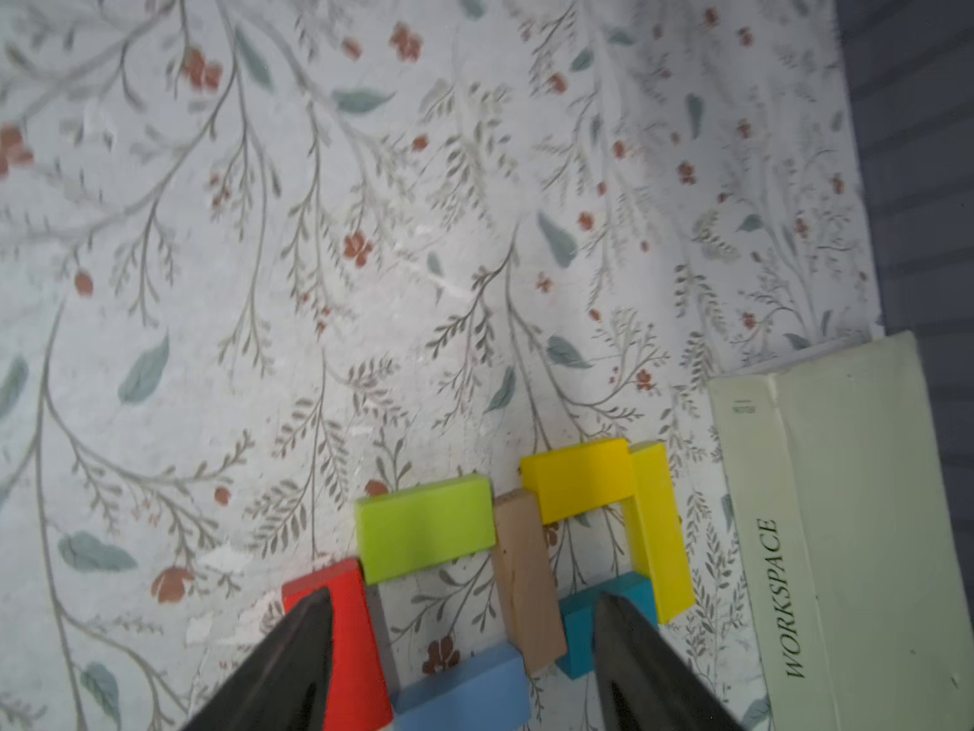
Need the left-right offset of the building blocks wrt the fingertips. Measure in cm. right by 2.7 cm
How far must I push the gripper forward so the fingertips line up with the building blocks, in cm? approximately 8.4 cm
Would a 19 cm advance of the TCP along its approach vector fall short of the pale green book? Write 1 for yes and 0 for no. 0
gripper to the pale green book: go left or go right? right
